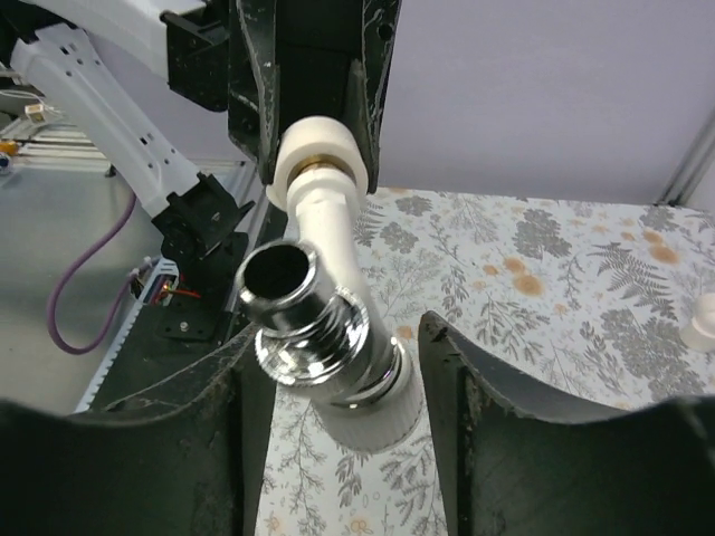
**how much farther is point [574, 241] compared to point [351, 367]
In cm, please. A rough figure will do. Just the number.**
57

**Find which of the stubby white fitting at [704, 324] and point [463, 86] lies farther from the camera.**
point [463, 86]

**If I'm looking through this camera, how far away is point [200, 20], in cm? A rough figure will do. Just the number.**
33

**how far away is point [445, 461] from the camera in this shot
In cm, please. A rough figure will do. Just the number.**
10

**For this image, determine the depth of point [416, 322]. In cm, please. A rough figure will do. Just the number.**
55

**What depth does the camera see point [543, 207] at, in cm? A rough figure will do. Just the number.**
74

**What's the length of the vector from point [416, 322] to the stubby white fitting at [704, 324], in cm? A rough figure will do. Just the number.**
34

